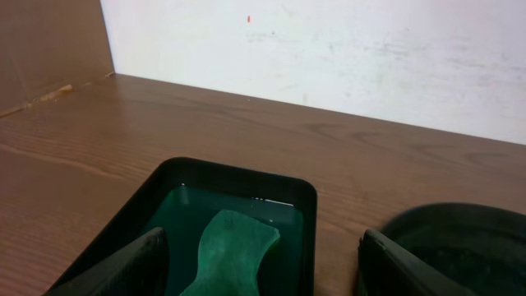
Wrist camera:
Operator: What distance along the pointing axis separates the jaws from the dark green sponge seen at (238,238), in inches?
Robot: About 4.6 inches
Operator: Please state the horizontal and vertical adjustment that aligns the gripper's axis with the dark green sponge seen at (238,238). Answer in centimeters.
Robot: Left: 2.4 centimeters, down: 11.4 centimeters
